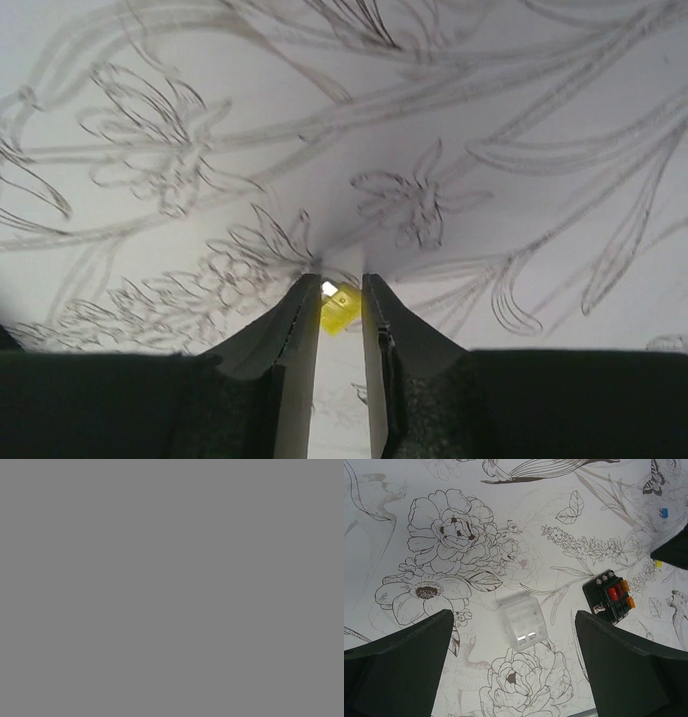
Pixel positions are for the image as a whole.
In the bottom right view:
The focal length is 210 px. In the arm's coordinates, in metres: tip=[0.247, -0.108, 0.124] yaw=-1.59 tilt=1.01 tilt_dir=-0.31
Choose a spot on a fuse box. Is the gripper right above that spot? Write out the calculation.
Fuse box: at (610, 600)
Where the gripper would land: (472, 609)
Gap right in the picture: about 0.208 m
Gap up in the picture: about 0.011 m
Picture right, in the arm's axes = (cos(yaw), sin(yaw)) = (cos(-1.59), sin(-1.59)) = (-0.019, -1.000)
Picture up, in the arm's axes = (-sin(yaw), cos(yaw)) = (1.000, -0.019)
Move = gap right * picture right + gap up * picture up = 0.208 * (-0.019, -1.000) + 0.011 * (1.000, -0.019) = (0.007, -0.208) m
New position = tip + move = (0.247, -0.108) + (0.007, -0.208) = (0.254, -0.316) m
Distance to move = sqrt(0.007^2 + (-0.208)^2) = 0.208 m
Lined up (within 0.02 m)? 0.208 >= 0.02, so no
